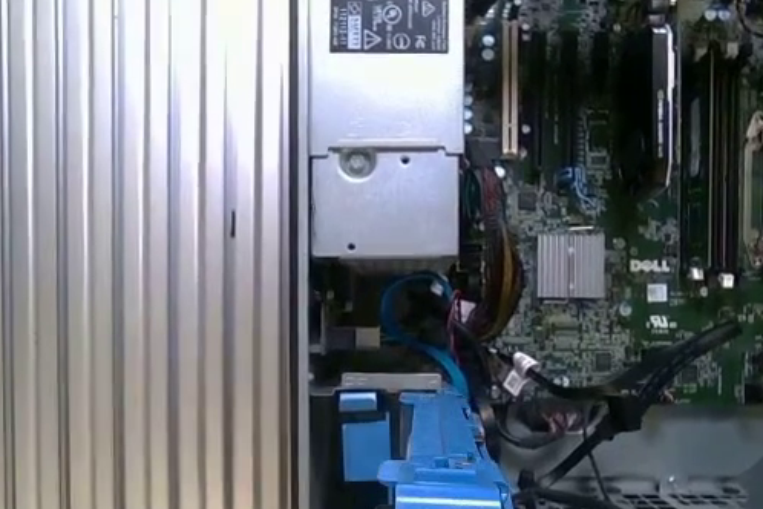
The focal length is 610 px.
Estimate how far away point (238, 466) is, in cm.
42.6
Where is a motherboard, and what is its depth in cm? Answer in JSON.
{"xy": [731, 215], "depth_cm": 38.5}
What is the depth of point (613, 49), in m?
0.390
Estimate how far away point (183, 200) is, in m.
0.423
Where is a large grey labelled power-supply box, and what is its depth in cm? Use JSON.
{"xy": [386, 23], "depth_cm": 25.1}
